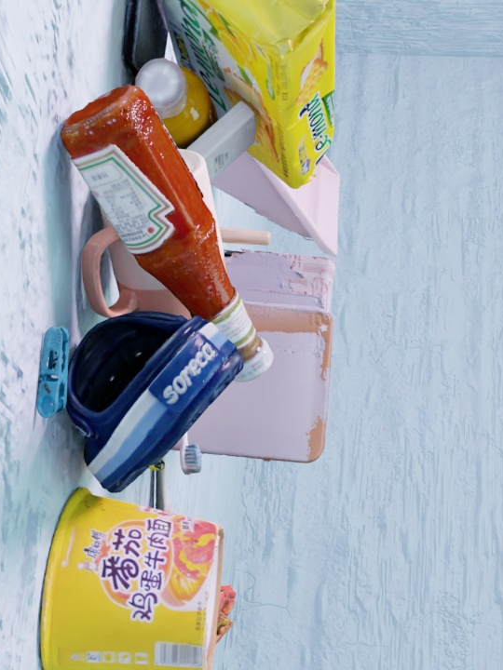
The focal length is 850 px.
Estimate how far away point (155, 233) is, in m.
0.511
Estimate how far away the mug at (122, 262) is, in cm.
60.7
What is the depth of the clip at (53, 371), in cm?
51.5
